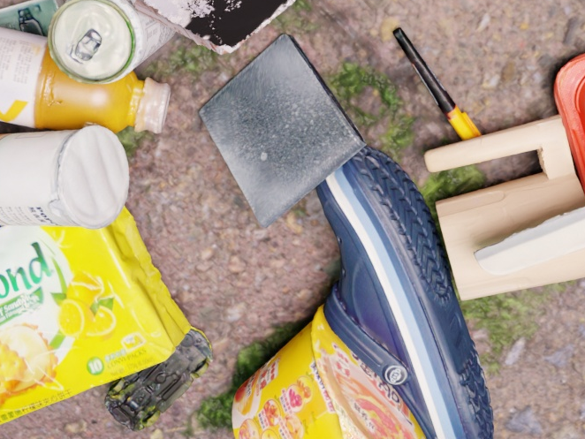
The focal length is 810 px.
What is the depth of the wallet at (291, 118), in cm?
60.0
